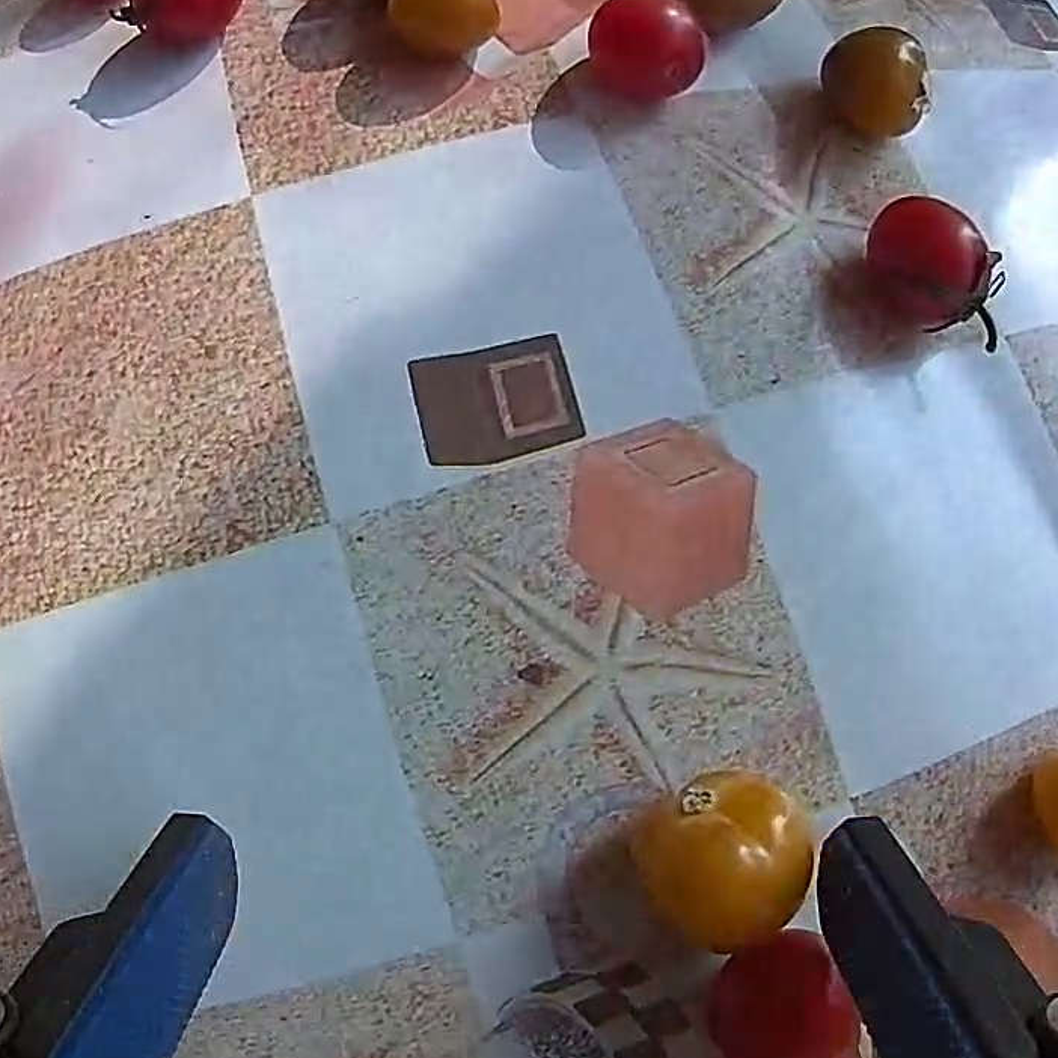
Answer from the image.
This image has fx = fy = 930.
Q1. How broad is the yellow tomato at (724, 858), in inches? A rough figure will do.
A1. approx. 1 inch

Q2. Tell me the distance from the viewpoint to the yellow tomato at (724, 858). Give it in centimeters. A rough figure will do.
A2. approx. 12 centimeters

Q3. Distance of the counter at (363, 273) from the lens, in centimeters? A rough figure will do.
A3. approx. 15 centimeters

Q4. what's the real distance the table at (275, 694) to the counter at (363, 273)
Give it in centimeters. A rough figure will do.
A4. approx. 7 centimeters

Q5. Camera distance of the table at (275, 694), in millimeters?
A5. approx. 135 millimeters

